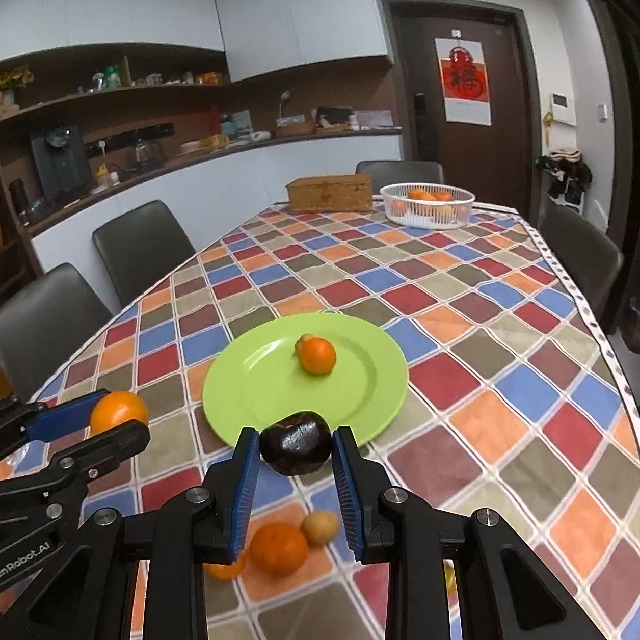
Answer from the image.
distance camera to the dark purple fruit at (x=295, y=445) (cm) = 11.6
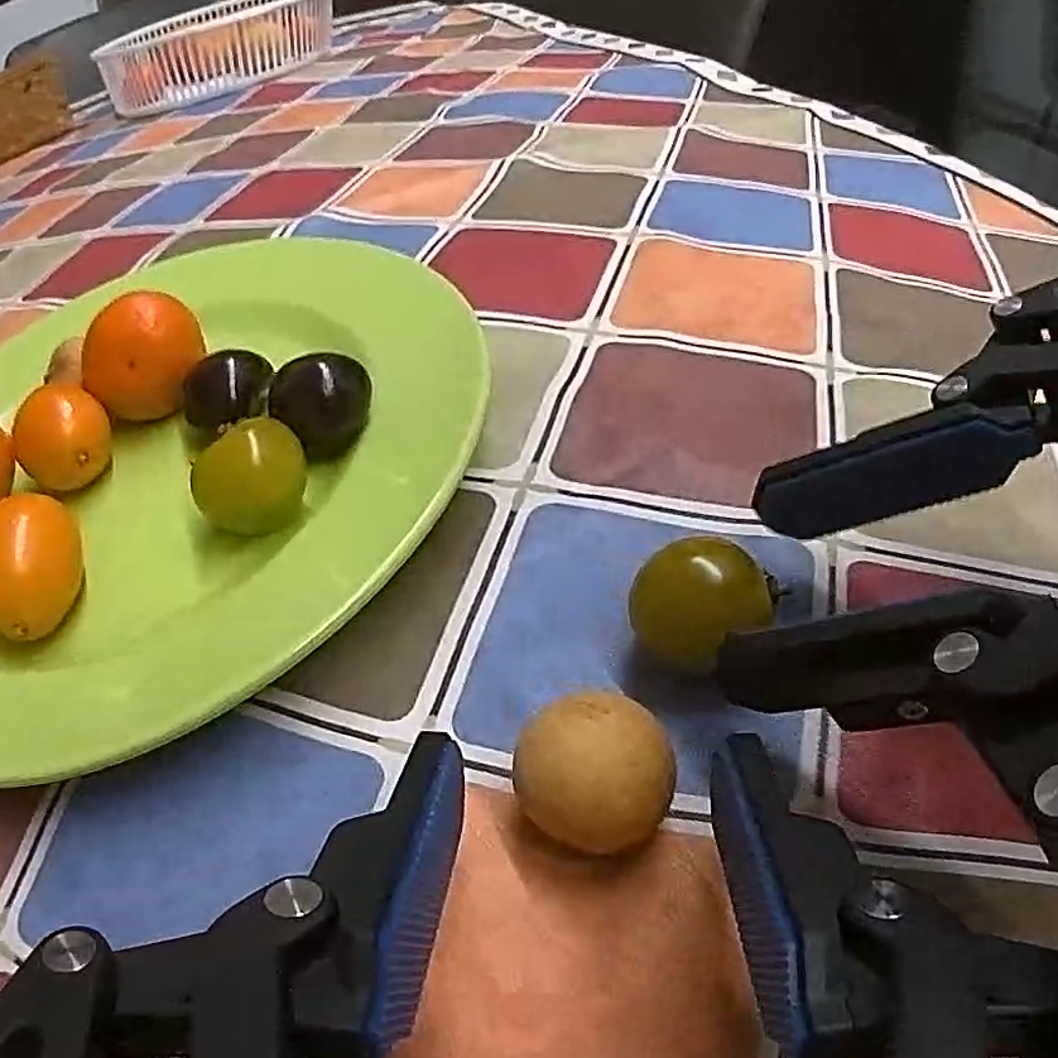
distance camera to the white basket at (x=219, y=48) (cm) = 53.6
